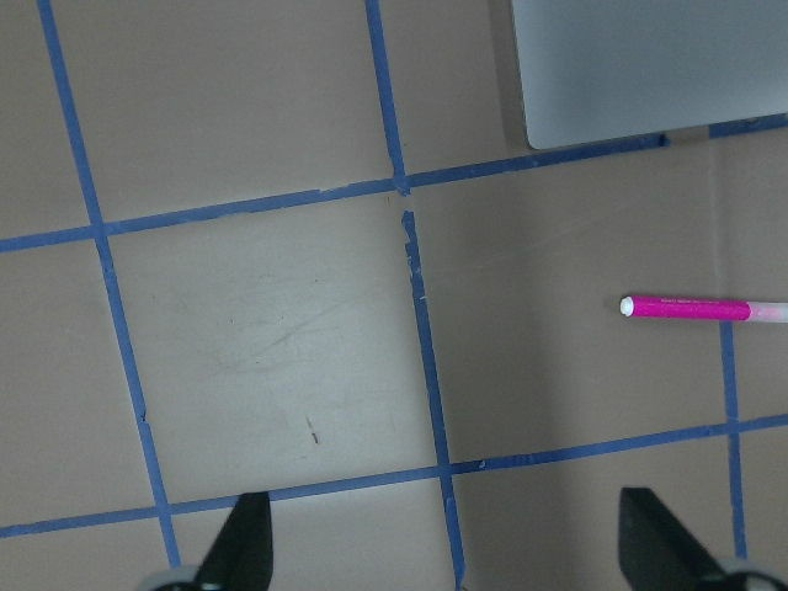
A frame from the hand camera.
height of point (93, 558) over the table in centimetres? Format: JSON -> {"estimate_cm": 0.0}
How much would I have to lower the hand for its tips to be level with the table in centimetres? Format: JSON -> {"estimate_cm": 29.9}
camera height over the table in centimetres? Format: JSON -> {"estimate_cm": 44.7}
